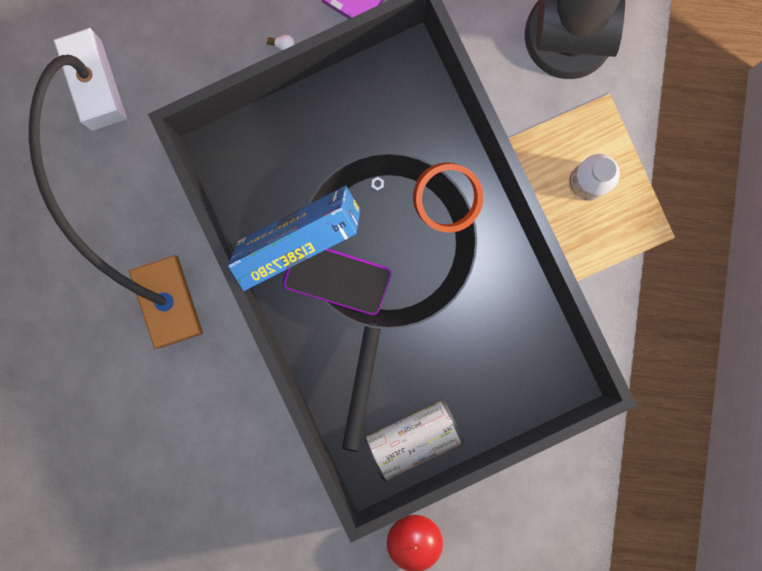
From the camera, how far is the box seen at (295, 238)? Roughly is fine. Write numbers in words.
One hundred eighty centimetres

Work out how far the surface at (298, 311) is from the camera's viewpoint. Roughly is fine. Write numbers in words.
One hundred ninety-nine centimetres

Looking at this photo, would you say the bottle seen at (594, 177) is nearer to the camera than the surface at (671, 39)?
Yes

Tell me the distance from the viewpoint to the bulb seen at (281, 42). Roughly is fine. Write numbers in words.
One hundred ninety-nine centimetres

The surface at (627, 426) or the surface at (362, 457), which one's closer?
The surface at (362, 457)

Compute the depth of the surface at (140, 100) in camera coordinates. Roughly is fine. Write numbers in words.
Two hundred one centimetres

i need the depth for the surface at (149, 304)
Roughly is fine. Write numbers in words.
One hundred ninety-six centimetres

